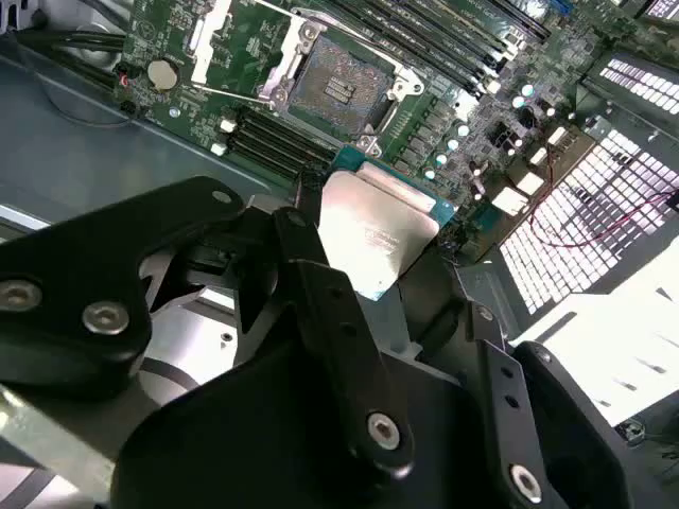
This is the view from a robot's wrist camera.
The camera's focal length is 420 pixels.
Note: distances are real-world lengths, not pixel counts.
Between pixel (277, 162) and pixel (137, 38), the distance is 0.13 m.
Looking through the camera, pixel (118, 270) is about 0.07 m away.
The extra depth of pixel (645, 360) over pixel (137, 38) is 0.21 m.
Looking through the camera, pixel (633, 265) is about 0.21 m away.
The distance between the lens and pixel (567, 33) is 0.27 m.
